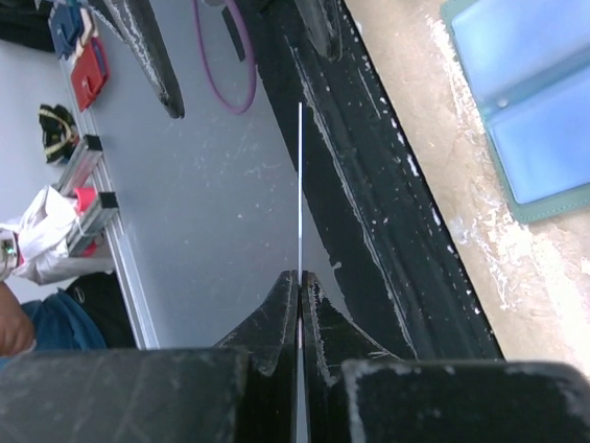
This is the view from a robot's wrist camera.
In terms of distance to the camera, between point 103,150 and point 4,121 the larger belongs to point 4,121.
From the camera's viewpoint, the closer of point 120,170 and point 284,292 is point 284,292.
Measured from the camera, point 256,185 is 43.5 centimetres away.
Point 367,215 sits 34.3 centimetres from the camera.
